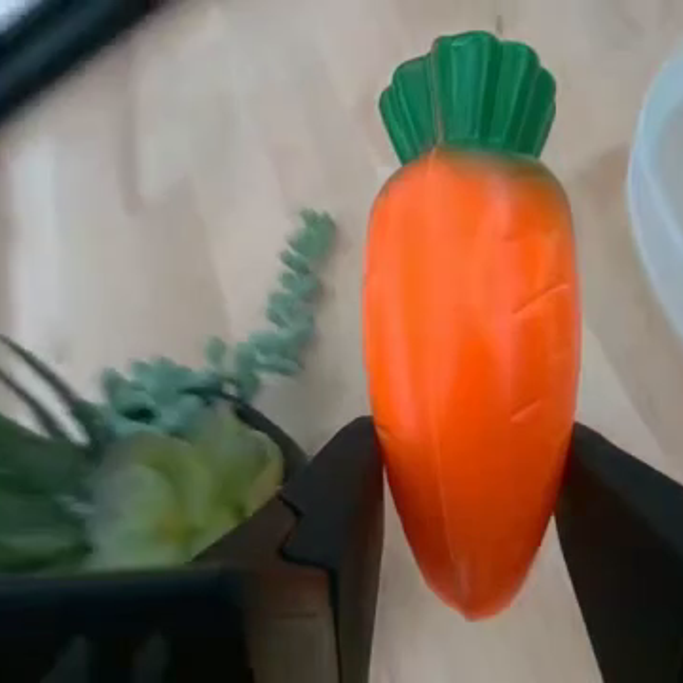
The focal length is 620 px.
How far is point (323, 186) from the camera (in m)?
0.30
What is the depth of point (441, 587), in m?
0.10
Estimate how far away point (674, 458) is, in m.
0.20
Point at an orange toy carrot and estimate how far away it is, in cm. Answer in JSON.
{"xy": [471, 287], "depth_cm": 9.0}
